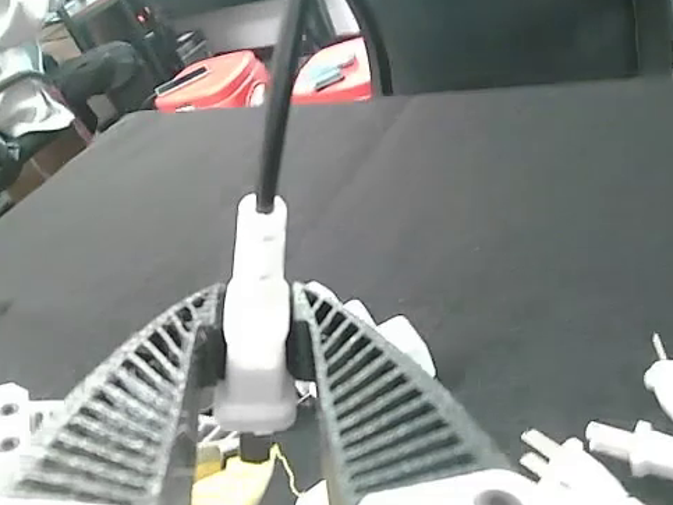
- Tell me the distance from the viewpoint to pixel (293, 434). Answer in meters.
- Relative to the camera, pixel (293, 434) sits at a depth of 0.317m.
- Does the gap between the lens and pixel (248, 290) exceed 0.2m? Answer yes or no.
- No
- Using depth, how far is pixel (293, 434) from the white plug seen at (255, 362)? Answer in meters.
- As the crow flies, pixel (293, 434) to the white plug seen at (255, 362) is 0.210m.
